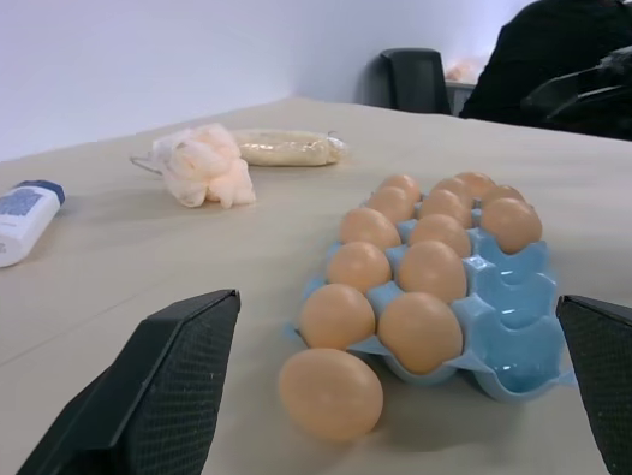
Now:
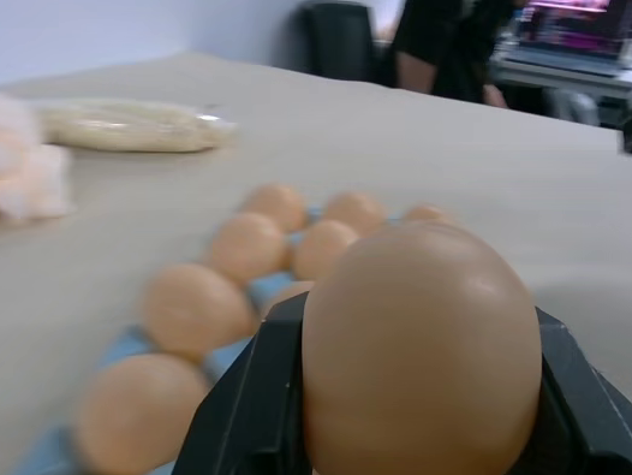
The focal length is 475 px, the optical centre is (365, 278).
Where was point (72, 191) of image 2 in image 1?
[251, 189]
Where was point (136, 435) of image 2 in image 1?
[363, 277]
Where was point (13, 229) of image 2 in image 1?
[224, 210]
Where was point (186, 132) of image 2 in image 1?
[318, 151]
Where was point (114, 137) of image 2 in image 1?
[267, 155]
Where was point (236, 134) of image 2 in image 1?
[349, 153]
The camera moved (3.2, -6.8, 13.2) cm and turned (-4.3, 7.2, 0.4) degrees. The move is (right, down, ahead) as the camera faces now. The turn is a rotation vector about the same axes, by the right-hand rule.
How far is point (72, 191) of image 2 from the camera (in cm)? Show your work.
Match in image 1: (251, 189)
Lens distortion: small
Corrected for the turn = (251, 189) rotated by (4.3, -7.2, -0.4) degrees = (182, 148)
Disparity in x = 182 - 72 = 110 px
Pixels from centre = 182 - 365 = -183 px
Depth = (focal length * move right - pixels from centre * move ahead) / disparity = (475 * 3.2 - (-183) * 13.2) / 110 = (1520 - (-2415.6)) / 110 = 3935.6 / 110 = 35.8 cm
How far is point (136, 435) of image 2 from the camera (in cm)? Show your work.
Match in image 1: (363, 277)
Lens distortion: small
Corrected for the turn = (363, 277) rotated by (4.3, -7.2, -0.4) degrees = (303, 241)
Disparity in y = 241 - 435 = -194 px
Pixels from centre = 241 - 278 = -37 px
Depth = (focal length * move down - pixels from centre * move ahead) / disparity = (475 * (-6.8) - (-37) * 13.2) / (-194) = (-3230 - (-488.4)) / (-194) = -2741.6 / (-194) = 14.1 cm
